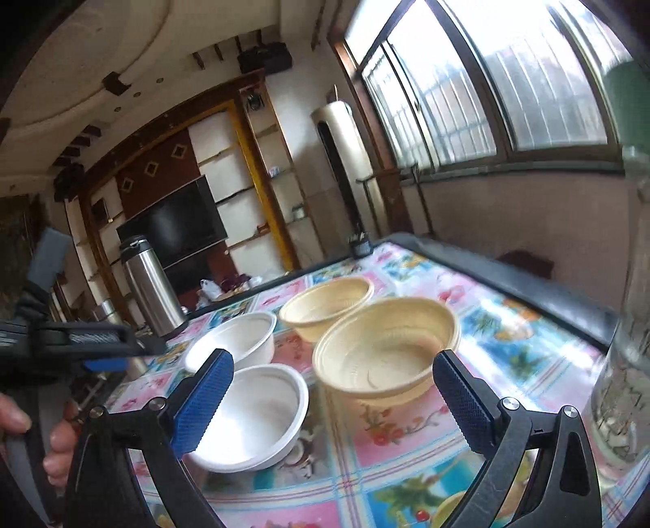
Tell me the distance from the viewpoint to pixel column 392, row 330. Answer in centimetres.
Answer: The camera is 29.1 cm from pixel column 392, row 330.
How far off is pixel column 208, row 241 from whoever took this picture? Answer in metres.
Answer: 2.295 m.
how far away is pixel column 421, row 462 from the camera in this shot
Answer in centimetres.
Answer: Approximately 14.0 cm.
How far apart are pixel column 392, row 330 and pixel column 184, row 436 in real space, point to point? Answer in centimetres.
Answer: My estimate is 26.1 cm.
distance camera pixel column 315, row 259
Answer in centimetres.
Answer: Around 254.1 cm.
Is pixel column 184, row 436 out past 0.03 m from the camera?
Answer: Yes.
